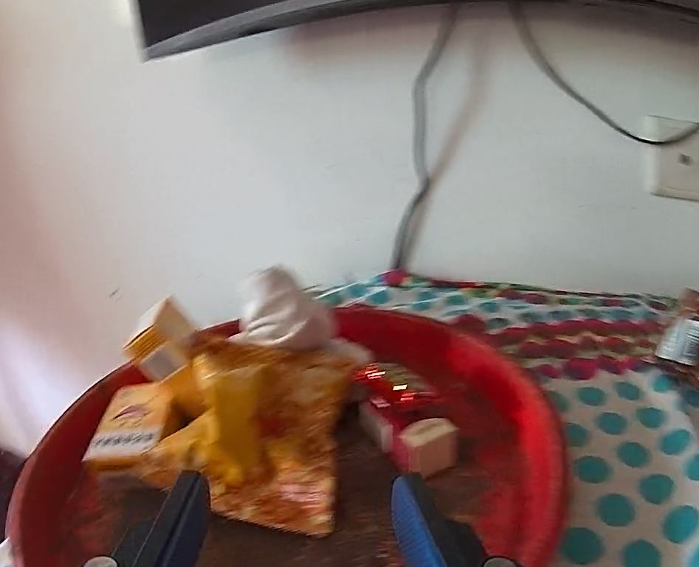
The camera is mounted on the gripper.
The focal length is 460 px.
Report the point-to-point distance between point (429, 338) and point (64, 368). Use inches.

31.1 inches.

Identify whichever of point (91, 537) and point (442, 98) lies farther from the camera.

Point (442, 98).

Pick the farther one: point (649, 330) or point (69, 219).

Point (69, 219).

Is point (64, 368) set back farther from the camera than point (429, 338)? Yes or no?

Yes.

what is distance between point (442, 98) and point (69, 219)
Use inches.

23.1 inches.

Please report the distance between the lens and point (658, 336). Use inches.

14.3 inches.

